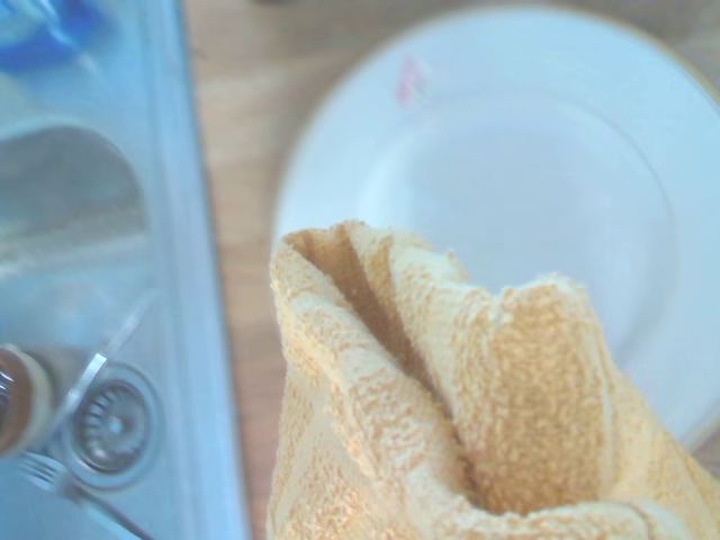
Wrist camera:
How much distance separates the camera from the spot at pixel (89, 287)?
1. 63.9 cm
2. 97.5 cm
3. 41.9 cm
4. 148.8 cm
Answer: 3. 41.9 cm
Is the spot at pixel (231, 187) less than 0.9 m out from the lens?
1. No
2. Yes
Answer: 2. Yes
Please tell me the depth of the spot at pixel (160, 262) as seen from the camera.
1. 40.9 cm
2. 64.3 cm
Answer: 1. 40.9 cm
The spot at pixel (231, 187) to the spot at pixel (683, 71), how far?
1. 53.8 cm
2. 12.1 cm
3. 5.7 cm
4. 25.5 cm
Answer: 4. 25.5 cm
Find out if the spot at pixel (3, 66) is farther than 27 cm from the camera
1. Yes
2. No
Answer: 1. Yes
